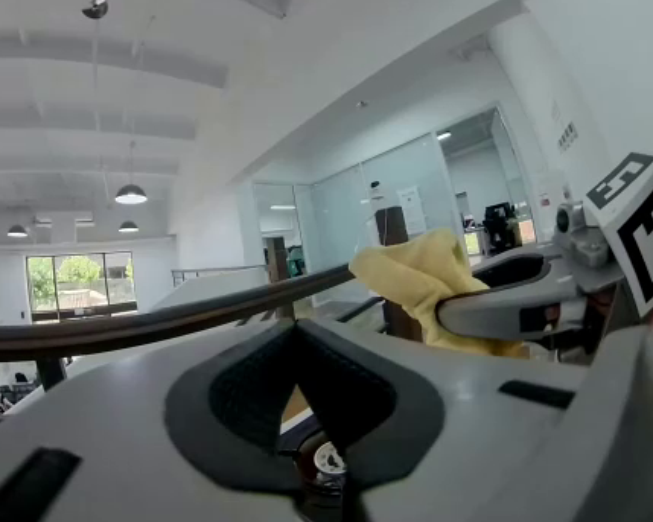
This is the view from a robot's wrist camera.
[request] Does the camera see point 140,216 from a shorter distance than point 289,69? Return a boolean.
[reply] false
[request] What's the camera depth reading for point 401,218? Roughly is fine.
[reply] 1.5m
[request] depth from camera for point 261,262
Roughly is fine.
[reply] 3.5m
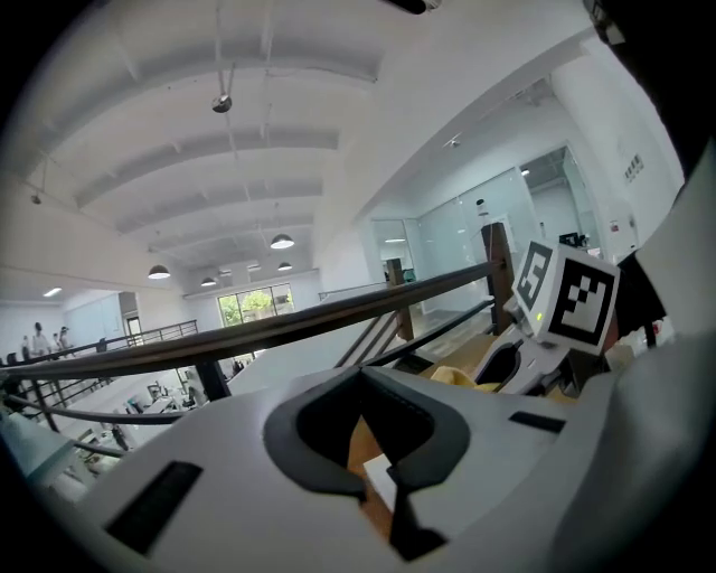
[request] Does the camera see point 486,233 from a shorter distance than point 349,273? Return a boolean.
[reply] true
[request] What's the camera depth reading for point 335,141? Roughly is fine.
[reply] 2.6m
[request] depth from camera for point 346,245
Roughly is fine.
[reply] 3.9m
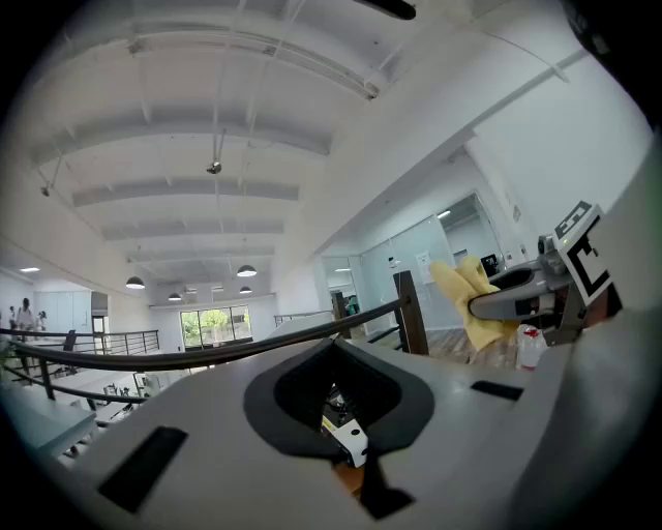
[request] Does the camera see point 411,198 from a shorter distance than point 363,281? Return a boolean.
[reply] true
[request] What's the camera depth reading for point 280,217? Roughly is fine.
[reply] 4.2m
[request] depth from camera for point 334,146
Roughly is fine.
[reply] 2.2m
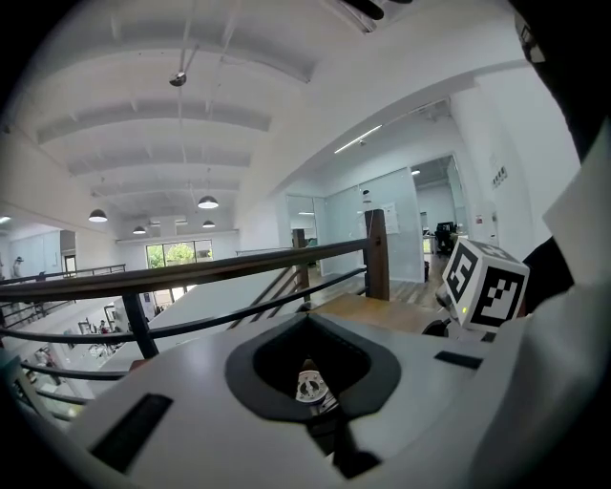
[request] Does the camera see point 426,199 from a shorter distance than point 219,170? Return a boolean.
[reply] false
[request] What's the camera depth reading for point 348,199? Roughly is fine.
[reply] 3.7m
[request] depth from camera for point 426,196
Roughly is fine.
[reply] 4.6m
